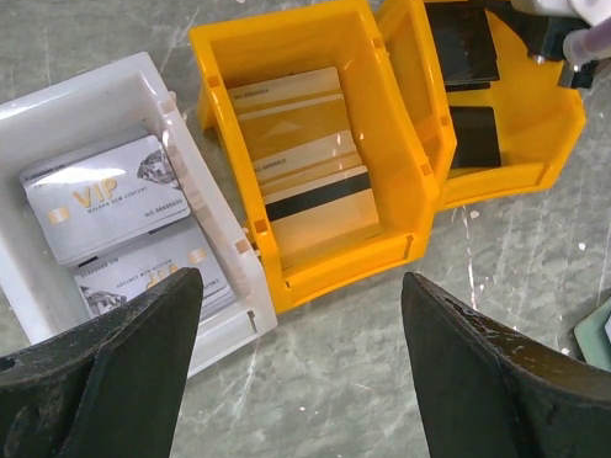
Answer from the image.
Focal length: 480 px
the spot at (543, 355) compared to the spot at (47, 272), nearer:
spot at (543, 355)
the spot at (606, 26) / the spot at (47, 272) distance (cm):
30.1
nearest to cam (the spot at (79, 347)|the spot at (80, 202)):
spot at (79, 347)
depth reading for the spot at (226, 104) (cm):
27.8
the spot at (606, 26) observed depth (cm):
17.6
